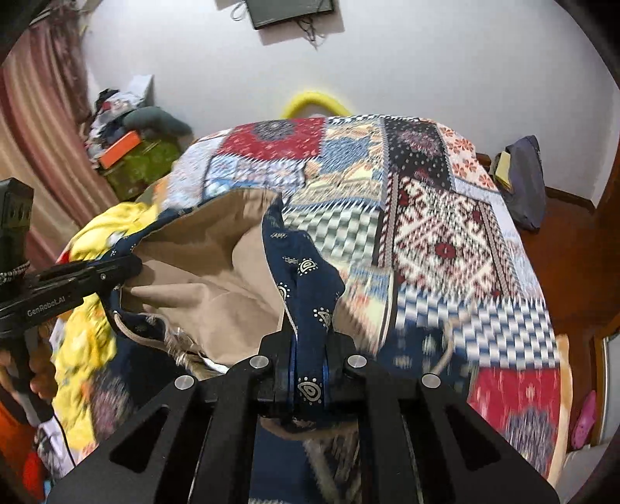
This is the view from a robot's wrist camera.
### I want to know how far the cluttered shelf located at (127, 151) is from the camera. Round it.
101 centimetres

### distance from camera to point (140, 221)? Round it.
46 centimetres

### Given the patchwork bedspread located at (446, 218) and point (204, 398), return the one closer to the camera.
point (204, 398)

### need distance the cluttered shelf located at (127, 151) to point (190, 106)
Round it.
49 centimetres

